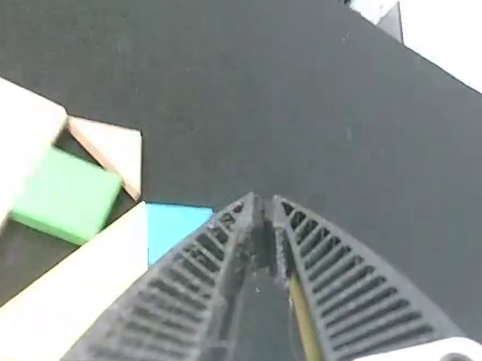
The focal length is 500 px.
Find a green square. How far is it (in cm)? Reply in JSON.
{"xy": [69, 196], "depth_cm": 22.1}
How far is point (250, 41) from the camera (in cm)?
36.5
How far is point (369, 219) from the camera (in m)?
0.32
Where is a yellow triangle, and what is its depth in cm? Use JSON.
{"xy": [34, 329], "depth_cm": 18.8}
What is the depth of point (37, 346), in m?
0.18
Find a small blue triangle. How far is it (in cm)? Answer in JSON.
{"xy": [170, 221], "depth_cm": 23.8}
